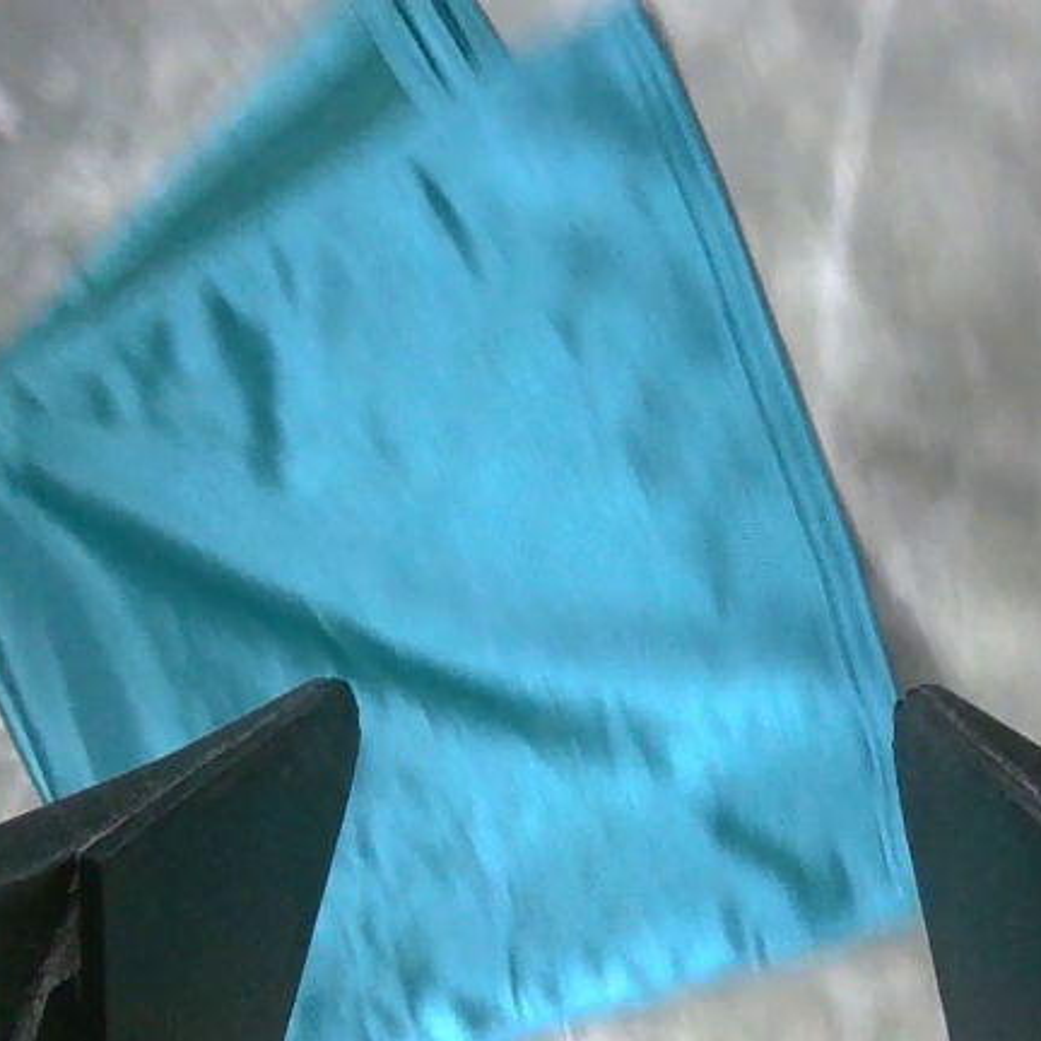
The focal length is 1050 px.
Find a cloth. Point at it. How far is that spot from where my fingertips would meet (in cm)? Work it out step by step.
Where the fingertips would meet: at (624, 705), depth ≈ 14.9 cm
Cloth: at (386, 444), depth ≈ 26.4 cm
Forward = object depth − fingertip depth = 26.4 − 14.9 = 11.5 cm
Right of the fingertips ≈ -6.4 cm
Down from the fingertips ≈ -5.1 cm
Distance = √(forward² + right² + down²) = √(11.5² + (-6.4)² + (-5.1)²) = 14.1 cm
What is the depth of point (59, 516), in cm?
31.1
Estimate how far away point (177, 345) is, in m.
0.288
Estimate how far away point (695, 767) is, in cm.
24.0
